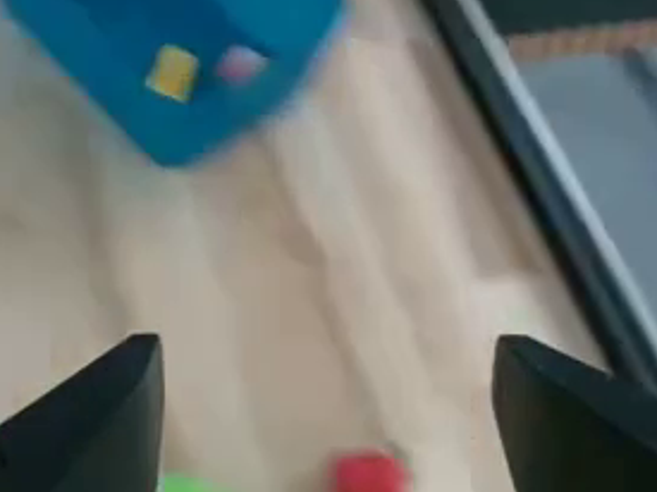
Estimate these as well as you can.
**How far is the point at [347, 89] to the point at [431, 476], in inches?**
around 9 inches

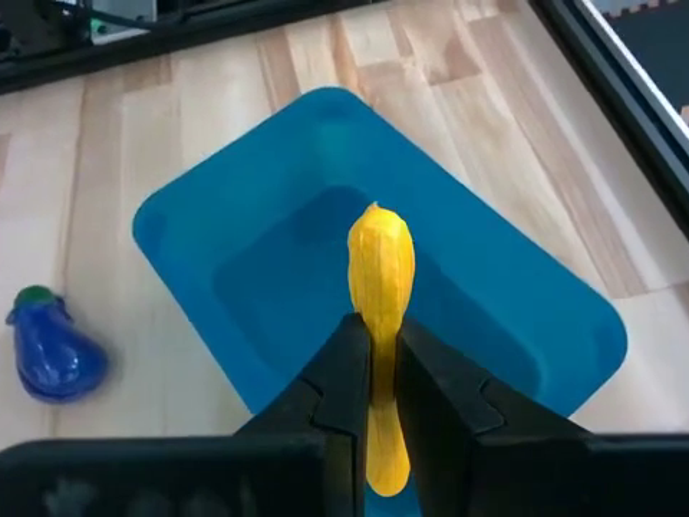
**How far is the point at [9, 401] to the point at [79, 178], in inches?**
around 6 inches

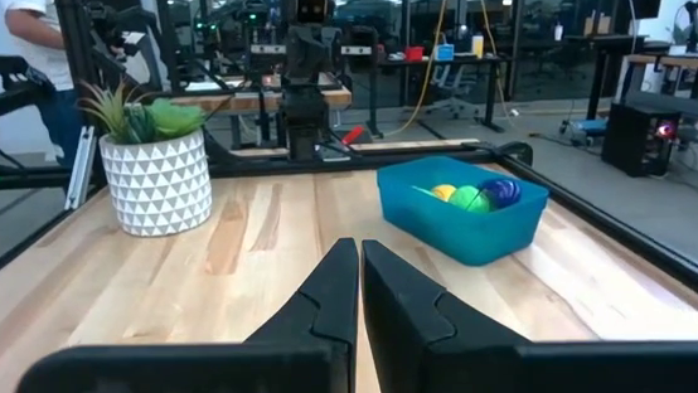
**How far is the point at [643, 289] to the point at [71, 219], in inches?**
around 28 inches

